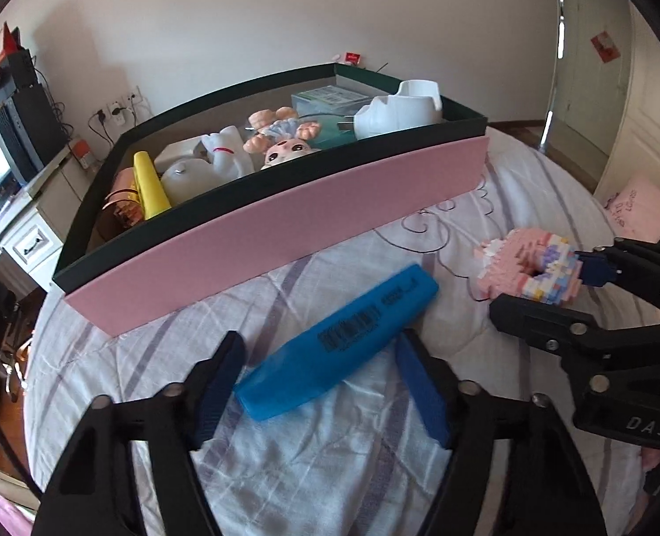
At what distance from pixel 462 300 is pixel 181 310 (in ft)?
0.495

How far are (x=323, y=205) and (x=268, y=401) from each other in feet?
0.304

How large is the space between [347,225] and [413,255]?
0.134 ft

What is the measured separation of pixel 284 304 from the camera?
13.4 cm

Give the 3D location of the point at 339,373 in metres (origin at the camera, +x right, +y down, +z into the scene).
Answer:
(0.004, 0.041, 0.100)

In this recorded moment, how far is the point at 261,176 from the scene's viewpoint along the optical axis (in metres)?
0.108

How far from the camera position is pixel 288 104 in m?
0.289

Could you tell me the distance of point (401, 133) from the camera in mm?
122

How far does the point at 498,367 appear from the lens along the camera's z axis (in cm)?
10.2

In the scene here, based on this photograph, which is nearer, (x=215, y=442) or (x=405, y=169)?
(x=215, y=442)

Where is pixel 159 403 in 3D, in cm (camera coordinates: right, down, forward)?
(-5.0, 4.1, 6.2)

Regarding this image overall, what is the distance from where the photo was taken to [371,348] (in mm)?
107

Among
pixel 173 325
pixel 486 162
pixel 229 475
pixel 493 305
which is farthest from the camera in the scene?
pixel 486 162

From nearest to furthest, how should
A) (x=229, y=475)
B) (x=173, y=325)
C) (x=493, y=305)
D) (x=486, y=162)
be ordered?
(x=229, y=475) < (x=493, y=305) < (x=173, y=325) < (x=486, y=162)

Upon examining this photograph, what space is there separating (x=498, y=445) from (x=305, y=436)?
0.082 m

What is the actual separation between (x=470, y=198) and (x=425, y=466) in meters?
0.168

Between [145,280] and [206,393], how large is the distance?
74mm

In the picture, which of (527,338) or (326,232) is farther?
(326,232)

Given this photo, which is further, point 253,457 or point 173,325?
point 173,325

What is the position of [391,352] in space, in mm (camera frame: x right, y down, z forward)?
(27, 38, 114)

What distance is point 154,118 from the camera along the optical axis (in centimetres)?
22.6

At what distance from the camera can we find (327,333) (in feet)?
0.352

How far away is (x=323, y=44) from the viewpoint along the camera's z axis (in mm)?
986
